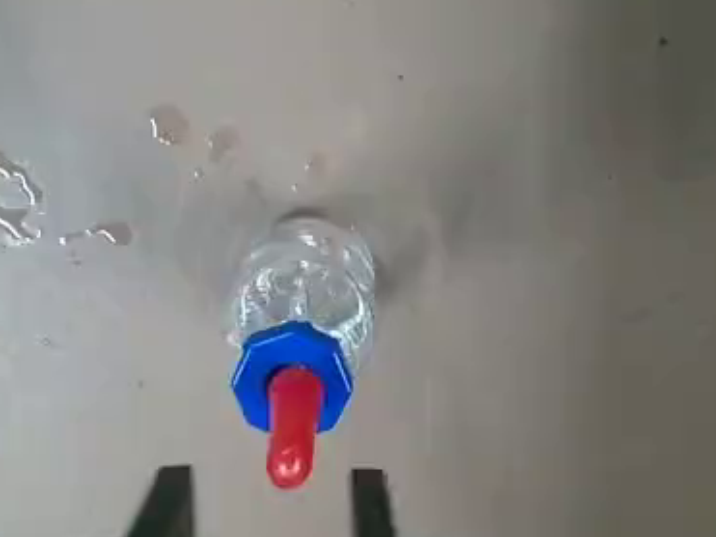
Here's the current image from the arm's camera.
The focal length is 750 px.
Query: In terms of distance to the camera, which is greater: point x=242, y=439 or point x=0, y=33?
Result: Point x=242, y=439 is further away.
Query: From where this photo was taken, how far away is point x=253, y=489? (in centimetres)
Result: The camera is 35.7 cm from point x=253, y=489.
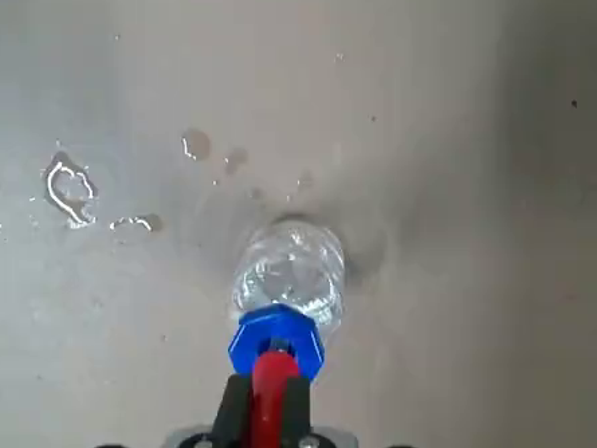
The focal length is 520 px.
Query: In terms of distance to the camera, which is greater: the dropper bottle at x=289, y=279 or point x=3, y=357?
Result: Point x=3, y=357 is further away.
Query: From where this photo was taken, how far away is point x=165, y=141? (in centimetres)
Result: The camera is 28.6 cm from point x=165, y=141.
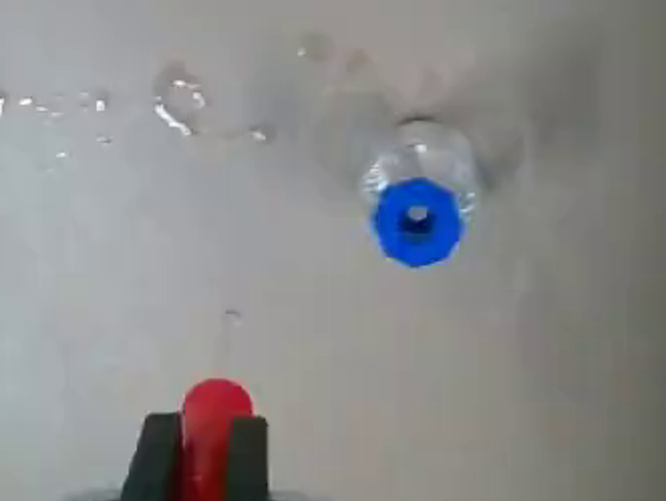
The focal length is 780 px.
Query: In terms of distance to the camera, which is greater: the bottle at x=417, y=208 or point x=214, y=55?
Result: Point x=214, y=55 is further away.
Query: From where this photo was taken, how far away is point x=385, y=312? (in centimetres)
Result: The camera is 44.5 cm from point x=385, y=312.
